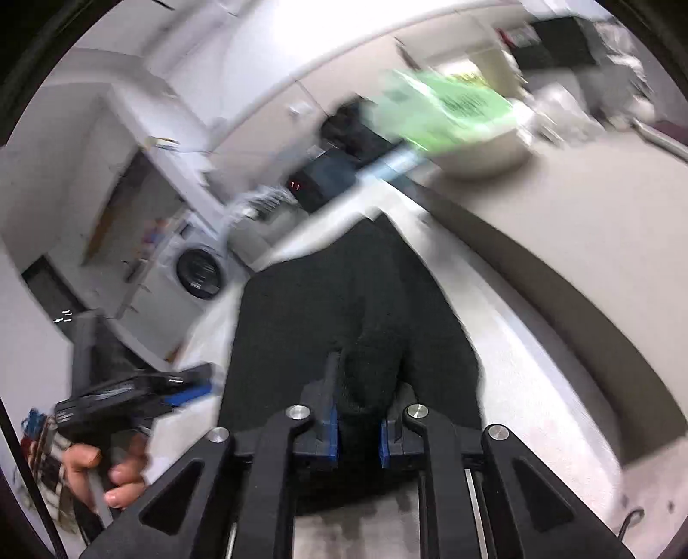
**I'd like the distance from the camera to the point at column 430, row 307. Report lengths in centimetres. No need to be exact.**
The depth is 19 centimetres.

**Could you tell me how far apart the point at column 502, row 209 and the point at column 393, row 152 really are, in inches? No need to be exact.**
I'd say 47 inches.

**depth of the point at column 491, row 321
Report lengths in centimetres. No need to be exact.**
The point at column 491, row 321 sits about 17 centimetres away.

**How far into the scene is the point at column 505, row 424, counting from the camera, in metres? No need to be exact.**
It's about 0.12 metres away.

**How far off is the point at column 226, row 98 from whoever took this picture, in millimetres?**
The point at column 226, row 98 sits about 2019 millimetres away.

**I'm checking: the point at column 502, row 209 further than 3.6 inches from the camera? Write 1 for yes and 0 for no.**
1

